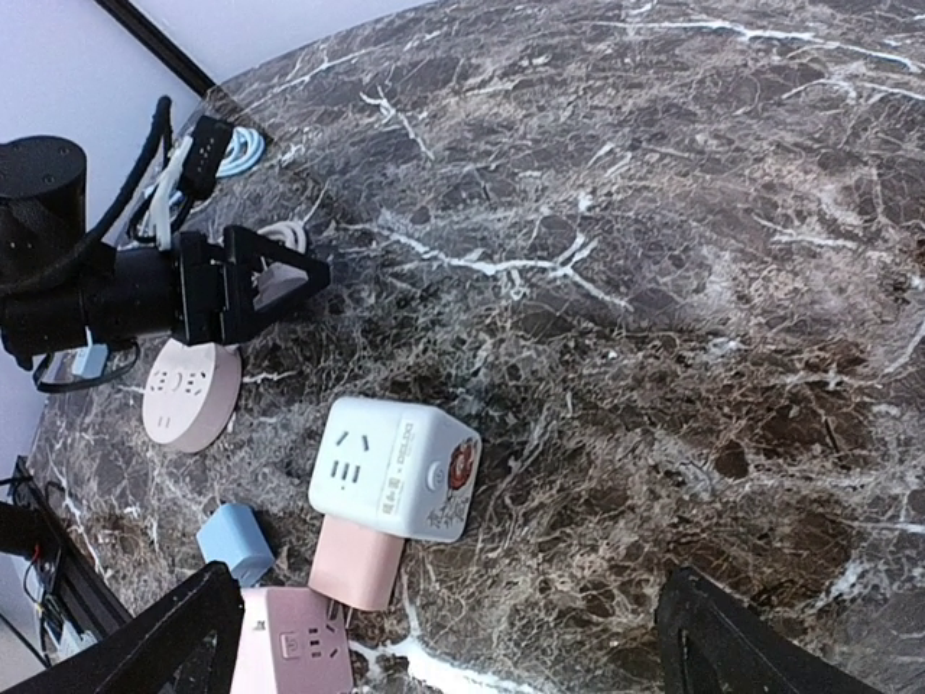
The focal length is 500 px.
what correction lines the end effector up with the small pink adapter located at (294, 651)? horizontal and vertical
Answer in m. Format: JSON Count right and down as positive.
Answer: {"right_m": -0.073, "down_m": 0.125}
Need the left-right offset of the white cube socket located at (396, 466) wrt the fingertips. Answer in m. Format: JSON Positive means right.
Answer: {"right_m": -0.022}
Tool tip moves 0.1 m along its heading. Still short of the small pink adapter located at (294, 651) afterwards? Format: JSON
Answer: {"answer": false}
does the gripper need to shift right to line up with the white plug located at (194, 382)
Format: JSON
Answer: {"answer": false}
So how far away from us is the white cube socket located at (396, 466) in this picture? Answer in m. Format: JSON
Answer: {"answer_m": 0.199}
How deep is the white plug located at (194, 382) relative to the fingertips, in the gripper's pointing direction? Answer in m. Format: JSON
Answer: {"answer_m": 0.229}
